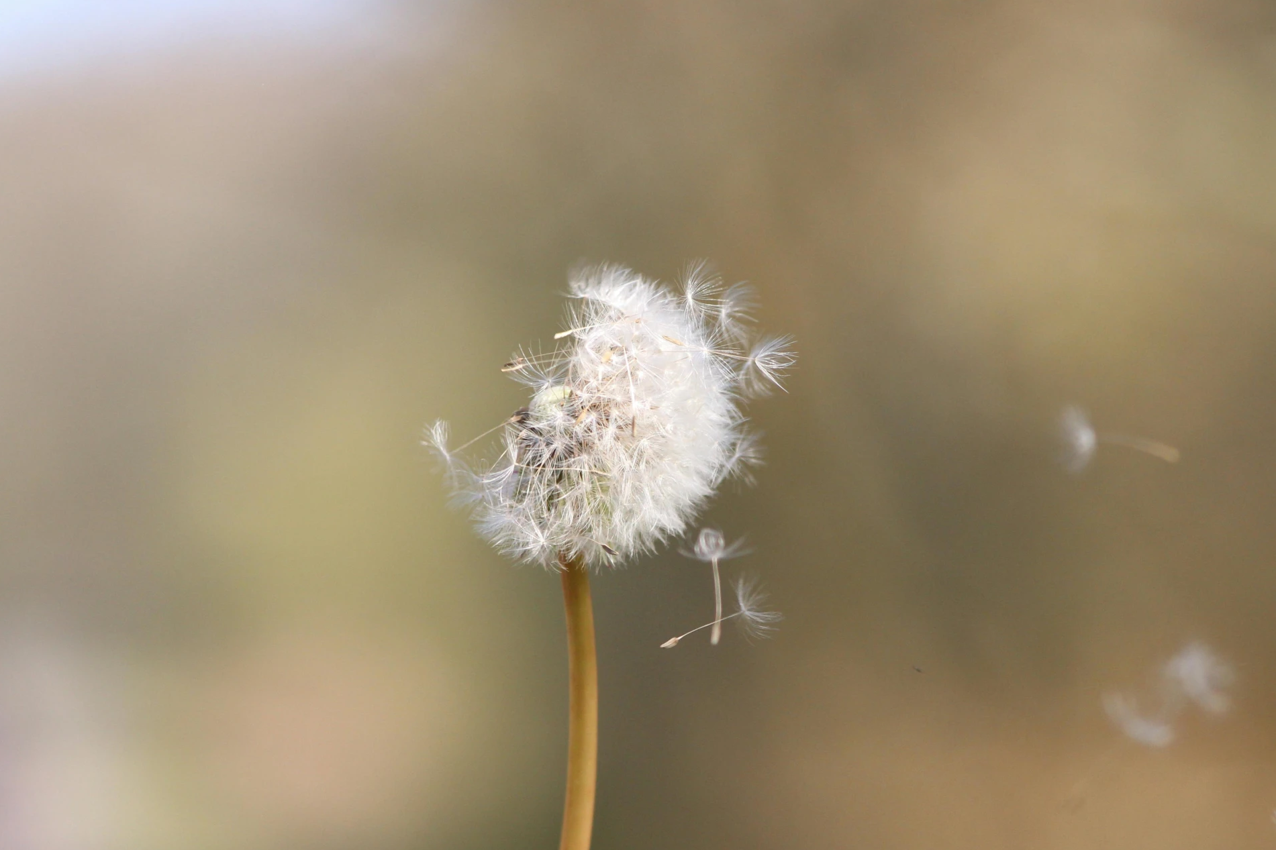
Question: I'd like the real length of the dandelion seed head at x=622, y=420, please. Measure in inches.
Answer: 1.5 inches

